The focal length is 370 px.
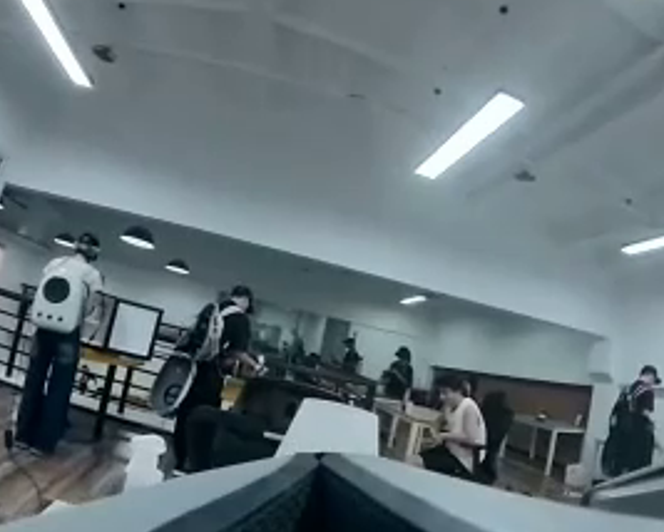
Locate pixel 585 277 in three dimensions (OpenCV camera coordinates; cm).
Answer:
(353.0, 14.5, 469.4)

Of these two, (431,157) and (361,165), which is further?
(361,165)

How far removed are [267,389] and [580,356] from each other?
5.89 meters

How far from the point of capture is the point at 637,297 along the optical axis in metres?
4.41

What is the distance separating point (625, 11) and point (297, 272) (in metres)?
4.90

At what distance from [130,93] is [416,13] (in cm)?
323.3

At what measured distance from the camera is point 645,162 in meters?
3.00

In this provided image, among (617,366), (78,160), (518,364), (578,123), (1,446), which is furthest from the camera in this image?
(518,364)

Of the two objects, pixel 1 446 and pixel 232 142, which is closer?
pixel 1 446

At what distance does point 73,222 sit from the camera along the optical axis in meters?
4.92

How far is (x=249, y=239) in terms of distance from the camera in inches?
150.44

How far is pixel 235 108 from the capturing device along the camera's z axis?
13.232 ft

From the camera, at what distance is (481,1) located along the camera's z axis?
7.366 ft

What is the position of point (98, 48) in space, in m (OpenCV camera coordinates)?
(-1.609, -1.522, 2.148)

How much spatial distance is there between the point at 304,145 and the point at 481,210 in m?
2.30

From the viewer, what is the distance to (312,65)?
3.29m

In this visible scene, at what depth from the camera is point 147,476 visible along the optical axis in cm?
55.0

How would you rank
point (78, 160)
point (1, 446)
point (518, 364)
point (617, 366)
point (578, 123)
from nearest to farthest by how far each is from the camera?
point (1, 446), point (578, 123), point (78, 160), point (617, 366), point (518, 364)

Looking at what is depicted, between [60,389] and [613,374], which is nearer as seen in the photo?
[60,389]

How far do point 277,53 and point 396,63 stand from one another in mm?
1105

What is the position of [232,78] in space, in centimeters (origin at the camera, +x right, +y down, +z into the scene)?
(-102.4, -196.0, 361.4)

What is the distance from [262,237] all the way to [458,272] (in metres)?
2.27

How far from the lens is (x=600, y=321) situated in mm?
4603
